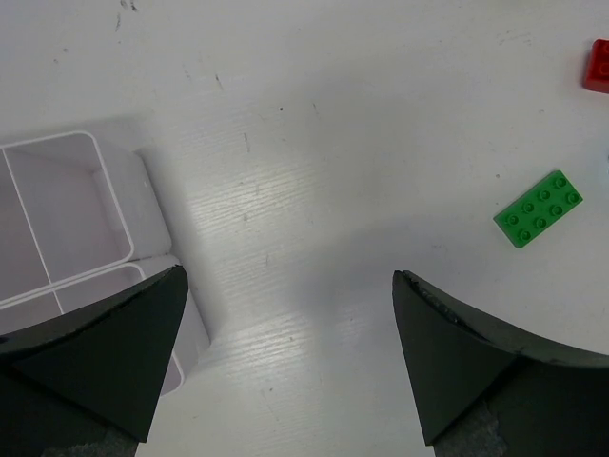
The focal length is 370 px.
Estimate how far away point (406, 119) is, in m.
0.31
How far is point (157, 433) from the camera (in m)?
0.33
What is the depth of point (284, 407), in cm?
32.4
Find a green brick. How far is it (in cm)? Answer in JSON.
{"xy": [529, 216], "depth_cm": 30.2}
